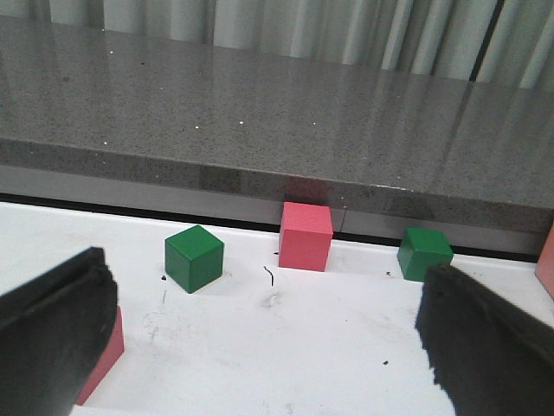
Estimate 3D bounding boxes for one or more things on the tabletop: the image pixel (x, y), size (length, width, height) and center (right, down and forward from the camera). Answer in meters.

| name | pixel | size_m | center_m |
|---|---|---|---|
| green block | [194, 256] | [0.048, 0.048, 0.050] | [-0.095, 0.061, 0.486] |

